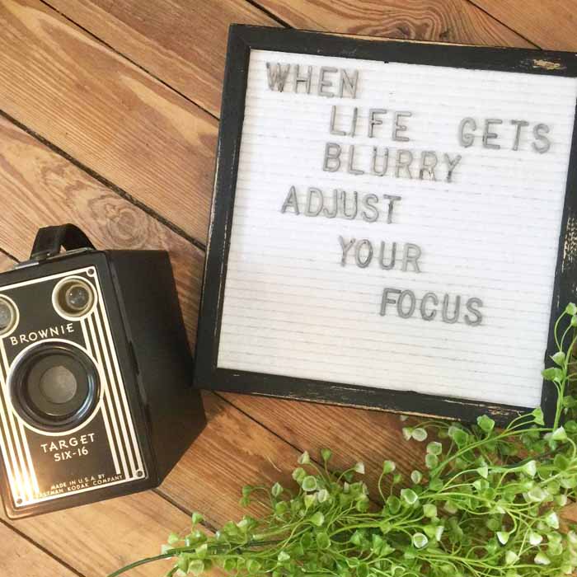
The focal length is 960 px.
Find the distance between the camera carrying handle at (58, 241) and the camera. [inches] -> around 22.0 in
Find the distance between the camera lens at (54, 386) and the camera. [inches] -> around 21.4 in
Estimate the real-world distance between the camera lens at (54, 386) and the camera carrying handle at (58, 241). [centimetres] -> around 8.4 cm
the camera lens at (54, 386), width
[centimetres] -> around 5.0 cm
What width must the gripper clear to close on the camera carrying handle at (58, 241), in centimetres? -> around 1.6 cm
